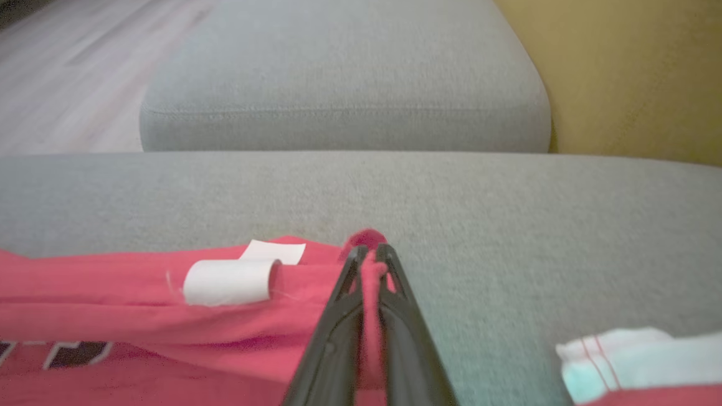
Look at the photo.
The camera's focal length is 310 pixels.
How distant is the point at [443, 129] from the point at [381, 224] in cm?
=> approx. 21.6 cm
Can you tell how far the point at [235, 218] is from the camera in cm?
=> approx. 20.3 cm
The point at [520, 272] to the point at [340, 316], how far in cm?
=> approx. 13.2 cm
Between the point at [235, 218] and the point at [560, 12], what's the distance in cm?
=> approx. 48.3 cm
